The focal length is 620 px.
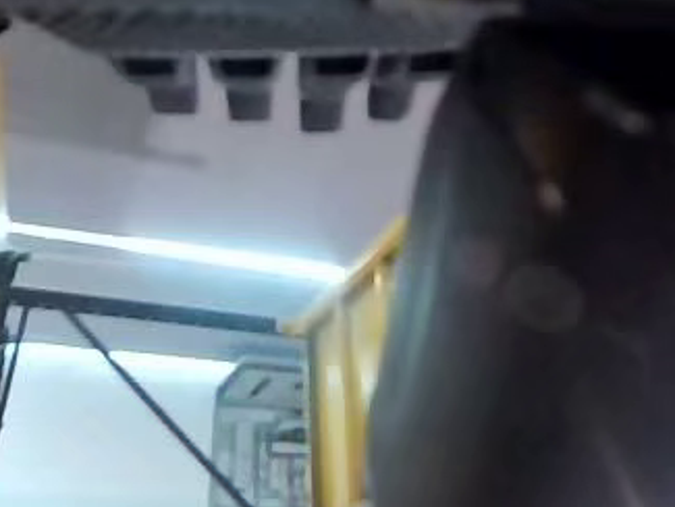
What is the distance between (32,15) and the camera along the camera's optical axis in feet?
0.196

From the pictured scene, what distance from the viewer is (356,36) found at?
0.067 meters

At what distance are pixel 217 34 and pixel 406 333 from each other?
39 mm

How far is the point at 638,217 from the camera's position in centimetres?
5.3

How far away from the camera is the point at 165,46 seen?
0.072 m

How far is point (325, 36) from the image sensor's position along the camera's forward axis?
0.219 feet

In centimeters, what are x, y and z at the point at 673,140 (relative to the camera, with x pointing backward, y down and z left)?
(-5.1, -0.9, -2.6)

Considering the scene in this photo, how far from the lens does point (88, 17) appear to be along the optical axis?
6.0cm

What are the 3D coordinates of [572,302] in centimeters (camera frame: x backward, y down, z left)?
(-5.6, 0.4, -2.0)

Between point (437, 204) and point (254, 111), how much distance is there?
0.210 ft

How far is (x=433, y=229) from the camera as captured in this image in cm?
6.3

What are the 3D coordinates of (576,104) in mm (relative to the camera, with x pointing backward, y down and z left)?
(-53, -12, -20)

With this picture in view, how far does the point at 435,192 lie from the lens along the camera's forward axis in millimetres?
62

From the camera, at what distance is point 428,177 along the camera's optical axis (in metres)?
0.064

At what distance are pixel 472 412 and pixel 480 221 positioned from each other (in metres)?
0.018
